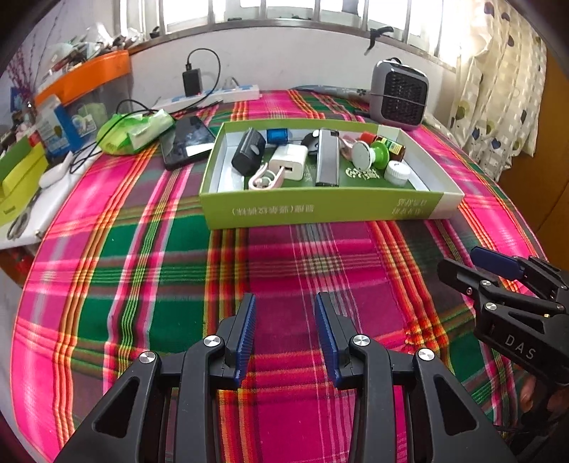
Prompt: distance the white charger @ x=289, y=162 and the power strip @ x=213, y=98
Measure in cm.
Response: They're about 34.2cm apart.

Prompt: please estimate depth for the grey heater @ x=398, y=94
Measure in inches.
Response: That's 11.0in.

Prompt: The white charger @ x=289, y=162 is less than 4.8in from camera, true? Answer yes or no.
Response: No.

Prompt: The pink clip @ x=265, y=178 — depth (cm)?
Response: The depth is 18.0cm.

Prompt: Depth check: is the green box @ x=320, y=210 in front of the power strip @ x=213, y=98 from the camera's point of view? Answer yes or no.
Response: Yes.

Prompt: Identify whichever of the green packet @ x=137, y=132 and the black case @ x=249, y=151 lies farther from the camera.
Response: The farther one is the green packet.

